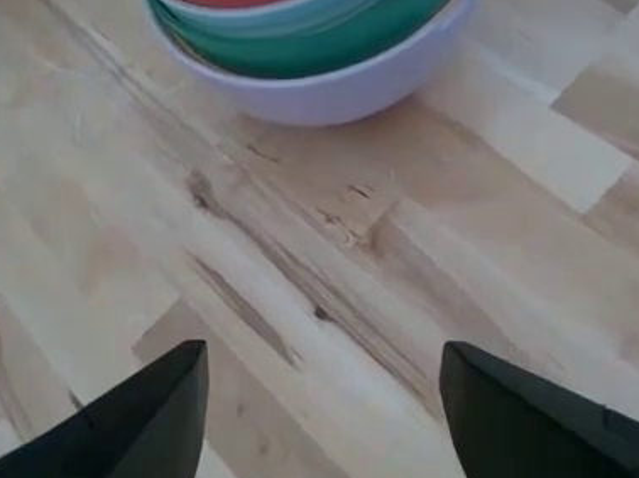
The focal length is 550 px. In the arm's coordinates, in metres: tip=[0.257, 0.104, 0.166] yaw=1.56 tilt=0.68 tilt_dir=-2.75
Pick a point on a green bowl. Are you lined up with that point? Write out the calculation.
Green bowl: at (294, 56)
Where the gripper would land, going straight down: (407, 402)
Gap right in the picture ≈ -0.032 m
Gap up in the picture ≈ 0.140 m
Picture right, in the arm's axes = (cos(yaw), sin(yaw)) = (cos(1.56), sin(1.56)) = (0.011, 1.000)
Picture up, in the arm's axes = (-sin(yaw), cos(yaw)) = (-1.000, 0.011)
Move = gap right × picture right + gap up × picture up = -0.032 × (0.011, 1.000) + 0.140 × (-1.000, 0.011) = (-0.140, -0.030) m
Goal = tip + move = (0.257, 0.104) + (-0.140, -0.030) = (0.117, 0.074) m
Length of the move = √((-0.140)² + (-0.030)²) = 0.143 m
Lined up (within 0.02 m)? 0.143 ≥ 0.02, so no
